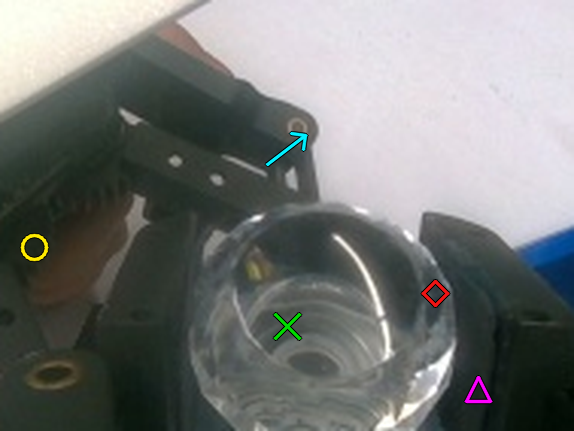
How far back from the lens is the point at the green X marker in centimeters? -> about 8.6 cm
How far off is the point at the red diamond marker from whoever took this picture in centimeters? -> about 8.6 cm
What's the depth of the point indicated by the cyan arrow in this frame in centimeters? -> about 15.0 cm
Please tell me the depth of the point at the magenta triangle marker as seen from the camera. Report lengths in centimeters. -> about 8.2 cm
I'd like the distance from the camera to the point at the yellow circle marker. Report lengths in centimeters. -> about 13.9 cm
